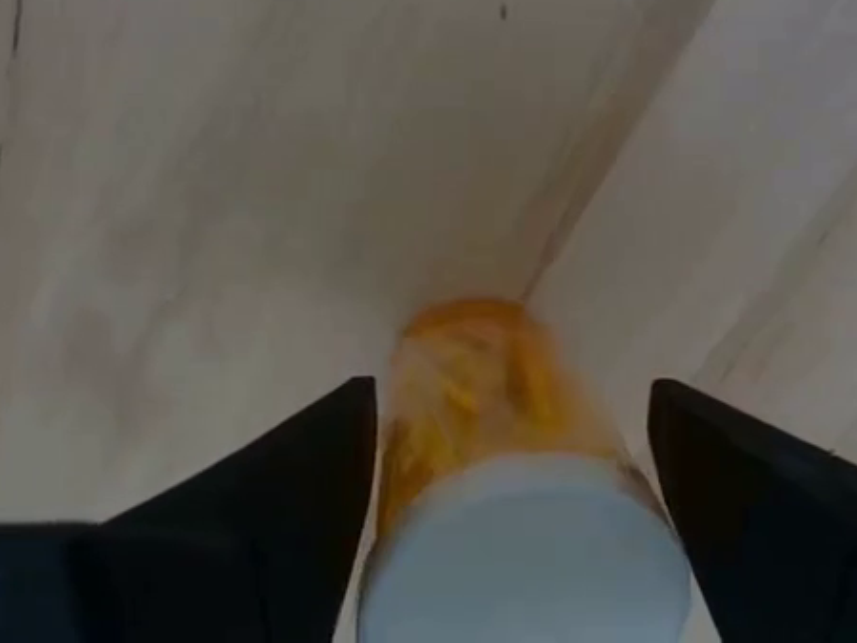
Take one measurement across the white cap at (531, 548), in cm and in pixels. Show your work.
True size ≈ 3.6 cm
Edge pixels: (384, 548), (678, 548)
Apparent size = 678 - 384 = 294 px
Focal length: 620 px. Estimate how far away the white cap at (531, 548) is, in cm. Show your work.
Distance = focal length * true size / apparent size = 620 * 3.6 / 294 = 7.6 cm
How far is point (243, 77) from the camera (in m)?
0.110
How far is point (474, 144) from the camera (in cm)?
11.9
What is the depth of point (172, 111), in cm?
11.1
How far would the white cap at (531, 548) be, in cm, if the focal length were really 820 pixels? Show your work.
Distance = focal length * true size / apparent size = 820 * 3.6 / 294 = 10.0 cm
